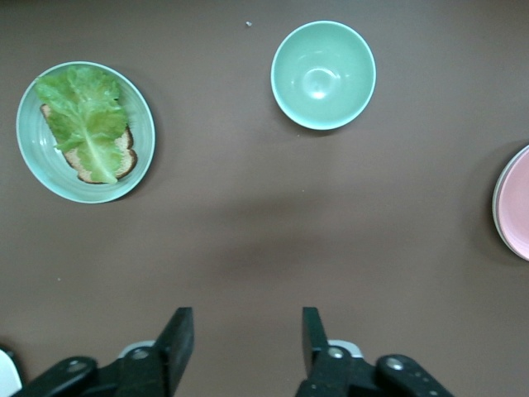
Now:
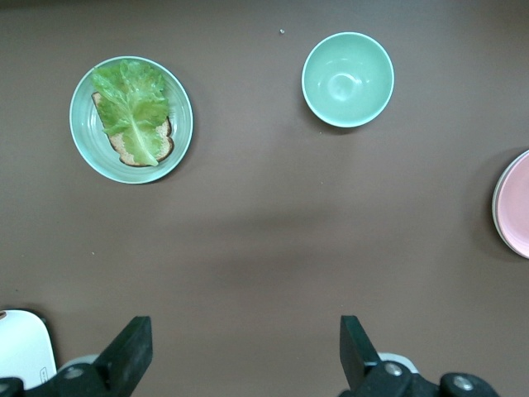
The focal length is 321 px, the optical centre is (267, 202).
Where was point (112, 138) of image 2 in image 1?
[68, 154]
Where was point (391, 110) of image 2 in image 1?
[376, 106]
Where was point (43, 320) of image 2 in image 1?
[9, 353]
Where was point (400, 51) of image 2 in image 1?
[383, 39]
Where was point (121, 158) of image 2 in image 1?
[79, 175]
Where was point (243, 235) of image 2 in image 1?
[220, 252]
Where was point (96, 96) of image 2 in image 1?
[45, 108]
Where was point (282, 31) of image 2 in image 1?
[248, 23]
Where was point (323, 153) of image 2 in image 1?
[303, 158]
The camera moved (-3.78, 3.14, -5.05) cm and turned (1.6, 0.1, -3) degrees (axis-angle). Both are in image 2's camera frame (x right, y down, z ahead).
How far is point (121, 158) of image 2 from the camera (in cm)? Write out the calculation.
Same point in image 1: (79, 175)
Lens distortion: small
Corrected for the turn = (79, 175) rotated by (-1.6, -0.1, 3) degrees = (80, 174)
Parallax in x = 80 − 121 = -41 px
Pixels from centre = 80 − 267 = -187 px
Depth = (focal length × move right − pixels from centre × move ahead) ÷ parallax = (321 × (-3.78) − (-187) × (-5.05)) ÷ (-41) = (-1213.38 − 944.35) ÷ (-41) = -2157.73 ÷ (-41) = 52.6 cm
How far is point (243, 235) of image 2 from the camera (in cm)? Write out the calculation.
Same point in image 1: (220, 252)
Lens distortion: small
Corrected for the turn = (220, 252) rotated by (-1.6, -0.1, 3) degrees = (216, 259)
Parallax in x = 216 − 243 = -27 px
Pixels from centre = 216 − 267 = -51 px
Depth = (focal length × move right − pixels from centre × move ahead) ÷ parallax = (321 × (-3.78) − (-51) × (-5.05)) ÷ (-27) = (-1213.38 − 257.55) ÷ (-27) = -1470.93 ÷ (-27) = 54.5 cm
